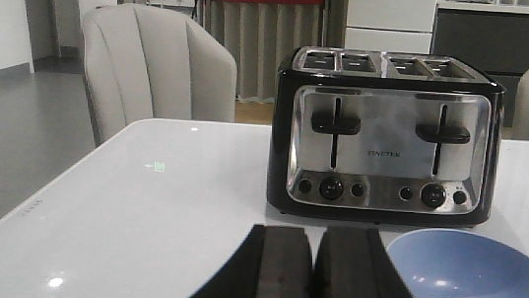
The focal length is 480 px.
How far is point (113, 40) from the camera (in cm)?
148.5
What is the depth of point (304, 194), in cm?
55.1
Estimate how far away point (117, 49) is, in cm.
149.9
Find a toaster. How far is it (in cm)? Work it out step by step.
Pixel: (386, 136)
Endpoints: (272, 128), (498, 145)
Span in pixels = sqrt((498 - 272)^2 + (145 - 128)^2) = 227 px
Real span: about 25.0 cm
Distance from the camera = focal length * real span / span in pixels = 480 * 25.0 / 227 = 52.9 cm
